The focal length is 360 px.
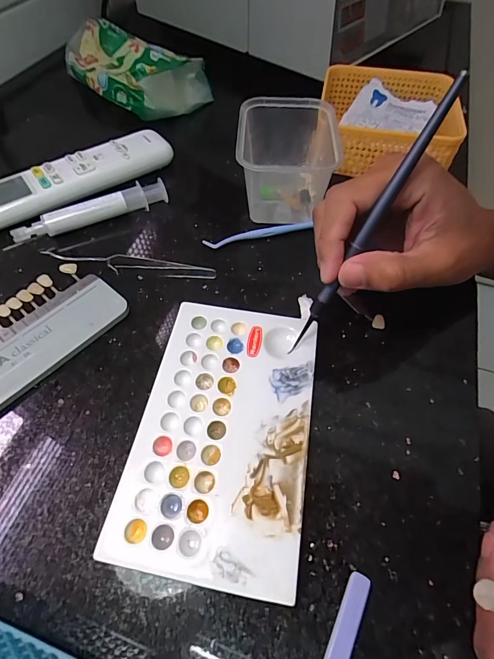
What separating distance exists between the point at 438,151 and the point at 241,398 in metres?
0.284

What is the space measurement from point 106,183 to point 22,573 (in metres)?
0.289

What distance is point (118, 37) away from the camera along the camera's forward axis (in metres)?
0.459

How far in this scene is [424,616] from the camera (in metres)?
0.165

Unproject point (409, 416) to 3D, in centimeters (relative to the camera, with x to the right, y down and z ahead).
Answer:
(9.8, 5.2, 21.9)

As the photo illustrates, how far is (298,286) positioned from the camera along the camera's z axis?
275mm

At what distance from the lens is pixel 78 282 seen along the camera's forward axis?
0.268 meters

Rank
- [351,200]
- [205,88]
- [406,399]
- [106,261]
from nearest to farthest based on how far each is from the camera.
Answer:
1. [351,200]
2. [406,399]
3. [106,261]
4. [205,88]

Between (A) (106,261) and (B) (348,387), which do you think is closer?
(B) (348,387)

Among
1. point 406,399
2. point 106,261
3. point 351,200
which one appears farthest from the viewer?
point 106,261

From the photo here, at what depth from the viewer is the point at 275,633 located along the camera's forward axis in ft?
0.532

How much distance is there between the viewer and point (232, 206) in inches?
12.80

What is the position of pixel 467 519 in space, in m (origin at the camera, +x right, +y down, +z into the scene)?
(0.114, 0.098, 0.188)

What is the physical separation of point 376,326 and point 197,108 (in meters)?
0.387

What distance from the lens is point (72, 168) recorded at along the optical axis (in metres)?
0.318

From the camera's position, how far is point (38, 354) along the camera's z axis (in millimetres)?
233

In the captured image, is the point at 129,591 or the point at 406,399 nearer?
the point at 129,591

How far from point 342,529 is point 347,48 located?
0.536 m

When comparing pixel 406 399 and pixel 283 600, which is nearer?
pixel 283 600

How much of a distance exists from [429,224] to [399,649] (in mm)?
203

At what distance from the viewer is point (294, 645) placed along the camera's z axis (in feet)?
0.524

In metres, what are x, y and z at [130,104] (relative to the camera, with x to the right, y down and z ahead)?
(-0.136, -0.263, 0.427)
